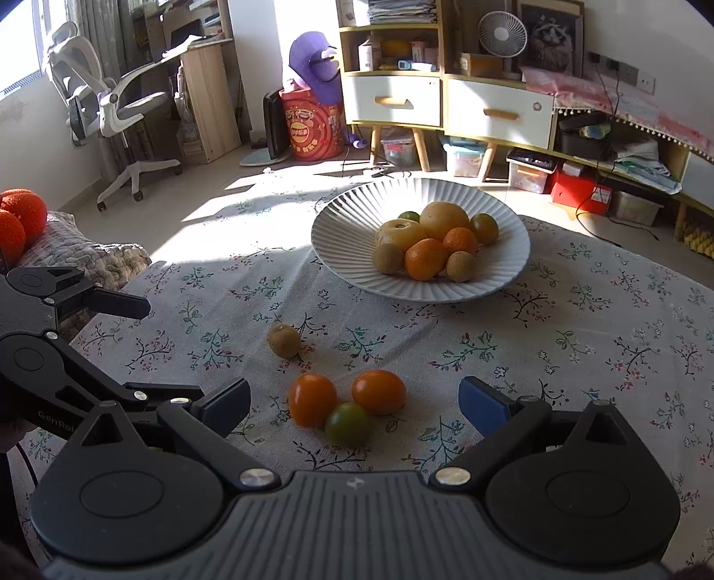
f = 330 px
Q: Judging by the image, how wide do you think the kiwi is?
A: Around 0.024 m.
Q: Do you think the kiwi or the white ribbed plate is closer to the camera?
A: The kiwi.
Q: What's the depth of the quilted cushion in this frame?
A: Around 0.345 m.
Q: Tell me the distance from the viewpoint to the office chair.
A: Around 1.007 m.
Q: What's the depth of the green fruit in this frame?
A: Around 0.189 m.
